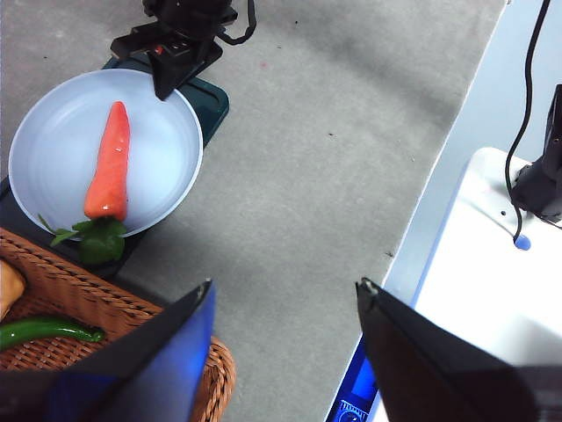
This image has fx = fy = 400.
Listing the carrot and the yellow-brown potato by position from left to right, someone accidentally reversed the order. Which ended up last, the carrot or the yellow-brown potato? Answer in JSON.
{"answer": "the yellow-brown potato"}

To check whether a tray fits between them, you run a ruler from the yellow-brown potato toward the carrot. Which way in the picture does it point, right or left? Answer in JSON.
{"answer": "right"}

